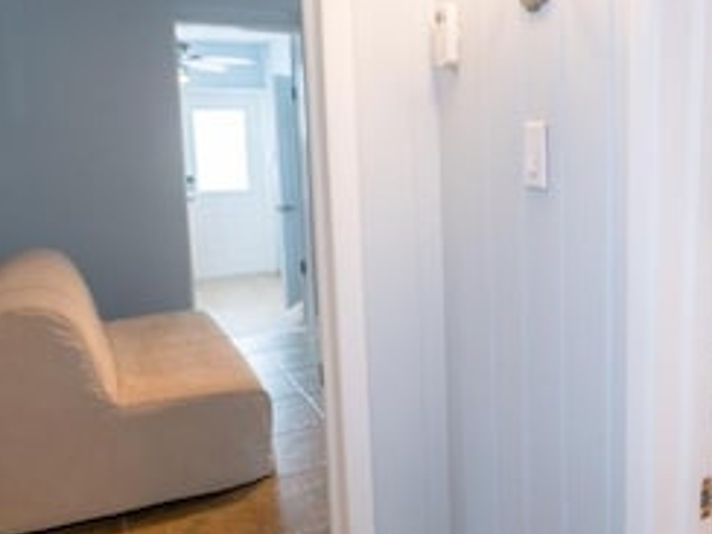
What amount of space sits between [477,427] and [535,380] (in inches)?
12.6

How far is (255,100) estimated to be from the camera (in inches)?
326

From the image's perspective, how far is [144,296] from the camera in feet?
16.4

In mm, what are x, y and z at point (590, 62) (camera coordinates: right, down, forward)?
(378, -331, 1131)

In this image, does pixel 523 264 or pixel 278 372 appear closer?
pixel 523 264

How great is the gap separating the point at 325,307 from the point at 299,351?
347cm

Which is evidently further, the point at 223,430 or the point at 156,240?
the point at 156,240

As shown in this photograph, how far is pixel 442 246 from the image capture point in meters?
1.76

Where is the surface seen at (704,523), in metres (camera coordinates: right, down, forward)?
(0.56, 0.42, 1.12)

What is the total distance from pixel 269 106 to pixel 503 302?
6947mm

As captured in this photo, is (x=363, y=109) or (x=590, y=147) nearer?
(x=590, y=147)

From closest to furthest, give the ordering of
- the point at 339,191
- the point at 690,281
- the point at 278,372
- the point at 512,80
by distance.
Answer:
the point at 690,281 < the point at 512,80 < the point at 339,191 < the point at 278,372

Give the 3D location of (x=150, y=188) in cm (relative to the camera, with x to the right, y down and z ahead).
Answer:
(-113, -49, 489)

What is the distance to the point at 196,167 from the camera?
323 inches

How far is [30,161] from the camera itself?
4.65 metres

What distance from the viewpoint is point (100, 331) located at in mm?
3580

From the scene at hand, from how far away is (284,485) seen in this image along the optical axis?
3307 mm

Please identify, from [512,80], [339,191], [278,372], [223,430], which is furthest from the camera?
[278,372]

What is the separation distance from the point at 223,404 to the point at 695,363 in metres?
2.33

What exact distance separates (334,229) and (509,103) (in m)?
0.49

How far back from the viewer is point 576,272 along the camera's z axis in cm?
123

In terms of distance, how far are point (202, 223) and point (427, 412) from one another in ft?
21.7

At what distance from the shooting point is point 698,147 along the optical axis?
3.29ft
